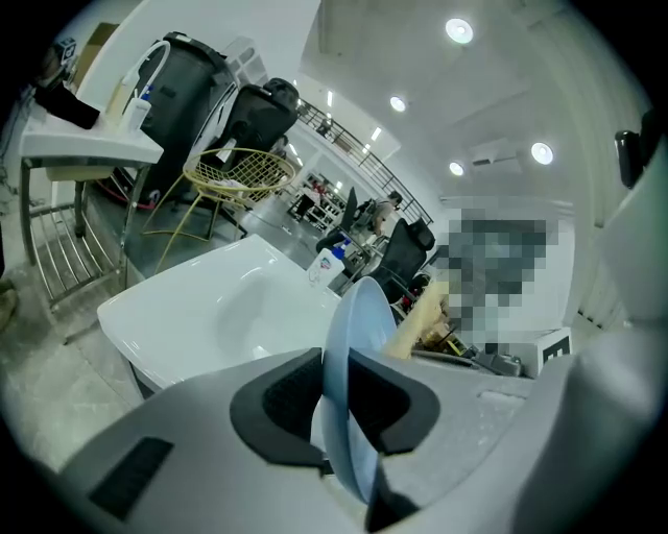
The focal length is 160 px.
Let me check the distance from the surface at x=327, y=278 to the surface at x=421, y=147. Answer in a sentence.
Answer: The real-world distance between the surface at x=327, y=278 and the surface at x=421, y=147 is approximately 625.0 centimetres.
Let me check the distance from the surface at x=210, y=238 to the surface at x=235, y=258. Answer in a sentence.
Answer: The real-world distance between the surface at x=210, y=238 and the surface at x=235, y=258 is approximately 89.7 centimetres.
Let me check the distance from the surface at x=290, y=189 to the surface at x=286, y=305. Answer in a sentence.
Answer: The real-world distance between the surface at x=290, y=189 and the surface at x=286, y=305 is approximately 519.6 centimetres.
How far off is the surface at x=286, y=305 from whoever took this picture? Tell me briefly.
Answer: The camera depth at the surface at x=286, y=305 is 35.0 centimetres.
